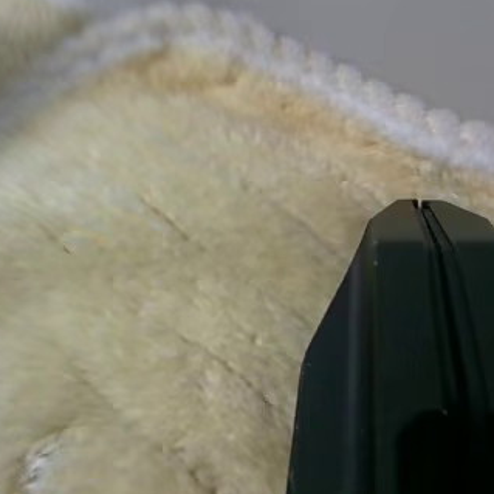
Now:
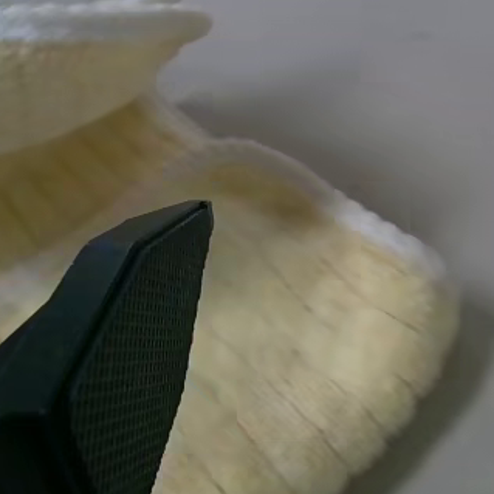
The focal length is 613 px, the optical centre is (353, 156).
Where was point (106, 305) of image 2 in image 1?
on the gripper
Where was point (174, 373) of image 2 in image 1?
on the gripper
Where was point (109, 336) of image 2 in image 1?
on the gripper
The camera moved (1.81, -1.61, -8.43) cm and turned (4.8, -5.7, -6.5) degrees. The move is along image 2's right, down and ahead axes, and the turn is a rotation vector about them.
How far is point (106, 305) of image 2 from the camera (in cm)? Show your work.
Match in image 1: it moves with the camera, so can't triangulate
Depth by eye ≈ 6.5 cm
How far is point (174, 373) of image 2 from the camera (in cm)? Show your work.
Match in image 1: it moves with the camera, so can't triangulate
Depth by eye ≈ 8.3 cm
